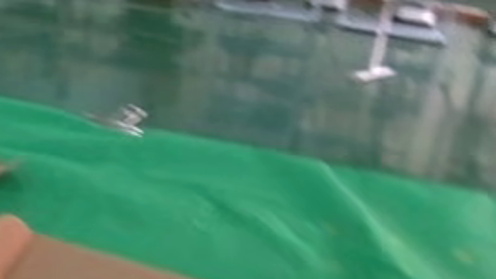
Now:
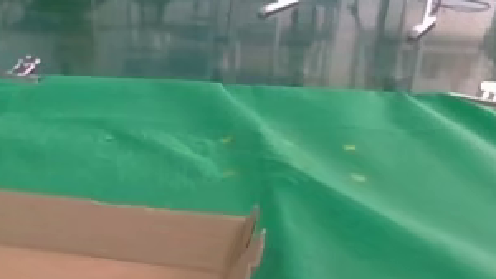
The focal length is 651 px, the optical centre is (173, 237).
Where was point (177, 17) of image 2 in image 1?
[266, 72]
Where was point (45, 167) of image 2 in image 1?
[142, 231]
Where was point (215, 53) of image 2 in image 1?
[299, 113]
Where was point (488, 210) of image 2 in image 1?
out of view
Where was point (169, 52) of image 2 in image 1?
[255, 106]
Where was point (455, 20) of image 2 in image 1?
out of view
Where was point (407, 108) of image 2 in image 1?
out of view
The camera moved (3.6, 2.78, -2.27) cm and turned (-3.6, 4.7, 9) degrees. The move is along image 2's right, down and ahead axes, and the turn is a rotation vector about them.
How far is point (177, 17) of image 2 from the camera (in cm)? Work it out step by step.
In image 1: (266, 72)
Lens distortion: small
Without the rotation = (266, 72) rotated by (3.6, -4.7, -9) degrees = (183, 21)
Shift in x = 183 − 177 = 6 px, too small to triangulate
Depth ≈ 333.5 cm
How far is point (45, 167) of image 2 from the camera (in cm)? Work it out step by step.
In image 1: (142, 231)
Lens distortion: small
Without the rotation = (142, 231) rotated by (3.6, -4.7, -9) degrees = (84, 199)
Shift in x = 84 − 45 = 39 px
Pixels from centre = 84 − 173 = -89 px
Depth = (focal length × move right − pixels from centre × move ahead) ÷ shift = (651 × 3.6 − (-89) × (-2.27)) ÷ 39 = (2343.6 − 202.03) ÷ 39 = 2141.57 ÷ 39 = 54.9 cm
